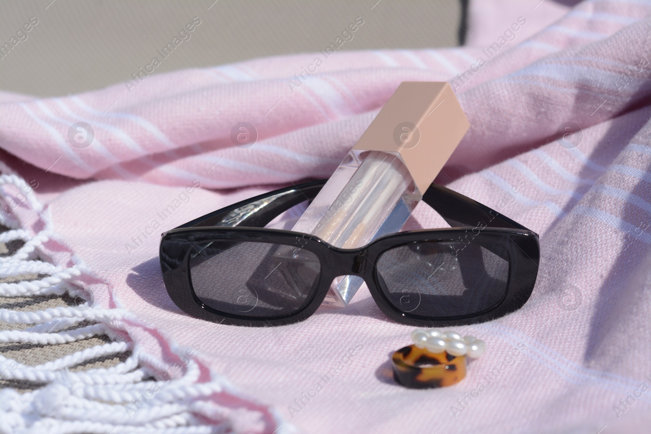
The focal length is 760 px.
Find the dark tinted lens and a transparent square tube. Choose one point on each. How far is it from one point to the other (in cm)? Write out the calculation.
Dark tinted lens: pixel (254, 278), depth: about 28.9 cm
Transparent square tube: pixel (357, 210), depth: about 29.6 cm
Gap across the image: about 4.7 cm
Depth gap = 29.6 - 28.9 = 0.7 cm
Straight-line distance = sqrt(gap across the image^2 + depth gap^2) = sqrt(4.7^2 + 0.7^2) = 4.8 cm
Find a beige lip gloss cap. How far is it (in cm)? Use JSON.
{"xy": [418, 128], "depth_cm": 30.3}
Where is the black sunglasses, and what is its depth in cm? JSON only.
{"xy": [387, 263], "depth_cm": 28.1}
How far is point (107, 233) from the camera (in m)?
0.34
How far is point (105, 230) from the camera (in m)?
0.34
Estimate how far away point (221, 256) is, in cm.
28.7
